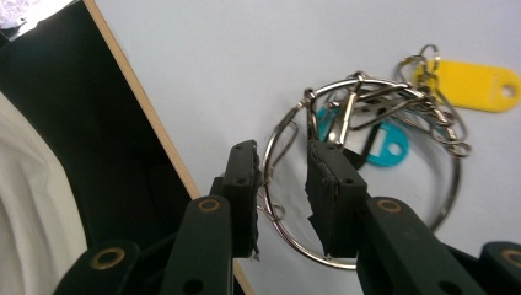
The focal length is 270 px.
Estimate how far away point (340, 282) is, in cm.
12.6
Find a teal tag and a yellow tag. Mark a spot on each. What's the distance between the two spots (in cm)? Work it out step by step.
Teal tag: at (383, 148), depth ≈ 13.1 cm
Yellow tag: at (473, 86), depth ≈ 12.9 cm
Gap in the image plane ≈ 5.2 cm
Depth gap = 13.1 − 12.9 = 0.2 cm
Distance = √(gap in the image plane² + depth gap²) = √(5.2² + 0.2²) = 5.2 cm
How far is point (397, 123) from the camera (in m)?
0.132
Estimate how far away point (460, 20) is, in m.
0.139
